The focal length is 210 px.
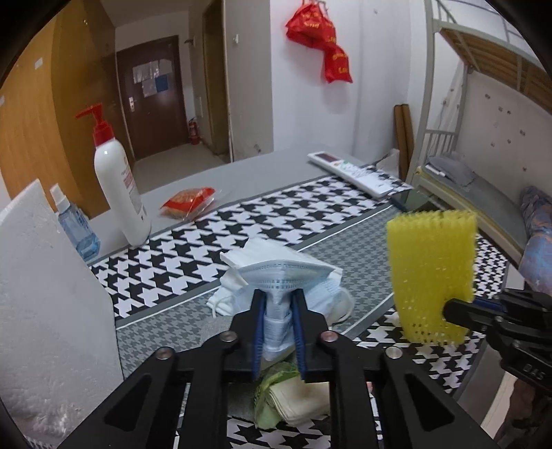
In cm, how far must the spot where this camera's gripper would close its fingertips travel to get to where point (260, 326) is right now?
4.0

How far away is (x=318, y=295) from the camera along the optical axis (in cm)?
13.8

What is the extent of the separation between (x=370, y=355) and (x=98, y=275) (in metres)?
0.315

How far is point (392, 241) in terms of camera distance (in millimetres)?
131

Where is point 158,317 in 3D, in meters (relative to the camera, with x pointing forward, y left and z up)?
(0.176, 0.118, -0.076)

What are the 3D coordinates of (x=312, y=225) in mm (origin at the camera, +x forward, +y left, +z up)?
(273, -45, 20)

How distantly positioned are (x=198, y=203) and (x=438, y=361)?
1.130ft

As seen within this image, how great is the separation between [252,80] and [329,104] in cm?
56.4

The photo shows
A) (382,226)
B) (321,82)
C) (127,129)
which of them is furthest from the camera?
(127,129)

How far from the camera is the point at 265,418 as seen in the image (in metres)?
0.084

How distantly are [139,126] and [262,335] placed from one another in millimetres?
3807

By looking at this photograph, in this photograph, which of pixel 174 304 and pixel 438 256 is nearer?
pixel 438 256

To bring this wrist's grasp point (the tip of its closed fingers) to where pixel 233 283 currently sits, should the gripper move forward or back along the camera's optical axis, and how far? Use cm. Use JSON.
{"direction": "forward", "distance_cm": 5.9}

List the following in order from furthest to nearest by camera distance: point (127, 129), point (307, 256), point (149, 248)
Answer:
point (127, 129) > point (149, 248) > point (307, 256)

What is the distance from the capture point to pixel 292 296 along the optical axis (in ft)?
0.364

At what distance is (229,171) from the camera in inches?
15.90

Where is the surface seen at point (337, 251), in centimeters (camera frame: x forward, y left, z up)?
(23.8, -6.8, -1.3)

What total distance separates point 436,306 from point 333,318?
0.087 metres

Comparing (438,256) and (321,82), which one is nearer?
(438,256)

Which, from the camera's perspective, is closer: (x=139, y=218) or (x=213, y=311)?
(x=213, y=311)

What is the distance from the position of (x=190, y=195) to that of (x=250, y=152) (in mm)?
1480

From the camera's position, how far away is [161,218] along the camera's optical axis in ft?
0.968

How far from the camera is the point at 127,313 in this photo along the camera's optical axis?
0.176 m

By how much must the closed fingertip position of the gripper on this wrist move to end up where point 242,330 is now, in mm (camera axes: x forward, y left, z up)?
(-44, 15, -5)

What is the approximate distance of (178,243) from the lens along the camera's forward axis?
25.3 cm

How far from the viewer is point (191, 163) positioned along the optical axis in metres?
2.432

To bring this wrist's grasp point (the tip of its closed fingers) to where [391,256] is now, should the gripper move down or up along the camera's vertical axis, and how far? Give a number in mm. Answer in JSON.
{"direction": "up", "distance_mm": 24}
